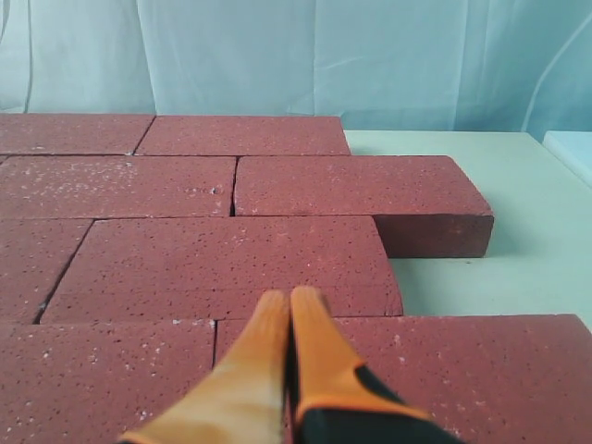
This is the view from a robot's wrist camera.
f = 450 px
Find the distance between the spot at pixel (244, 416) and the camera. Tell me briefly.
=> It's roughly 6.4 cm from the lens.
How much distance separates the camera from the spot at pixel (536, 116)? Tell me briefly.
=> The spot at pixel (536, 116) sits about 69.8 cm away.
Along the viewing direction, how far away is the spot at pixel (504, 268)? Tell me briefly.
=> Maybe 42.4 cm.
